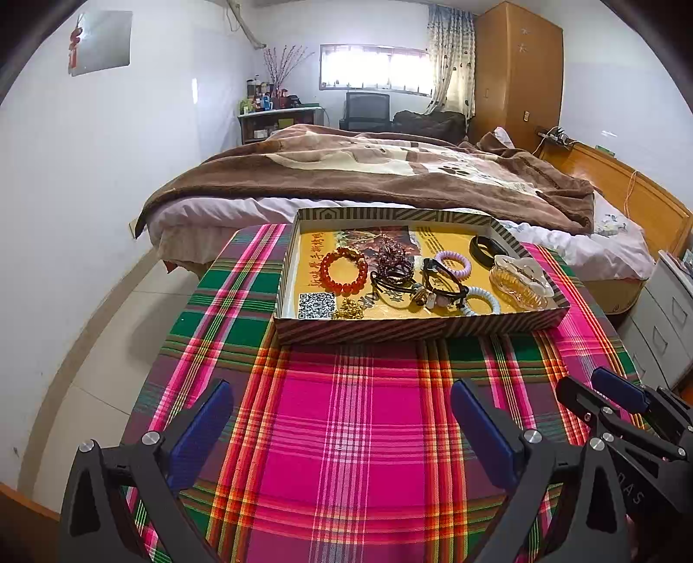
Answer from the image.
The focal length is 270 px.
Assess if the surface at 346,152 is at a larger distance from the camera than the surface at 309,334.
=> yes
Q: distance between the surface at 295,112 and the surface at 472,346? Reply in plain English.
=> About 258.5 cm, straight-line.
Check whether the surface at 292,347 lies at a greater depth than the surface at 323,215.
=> no
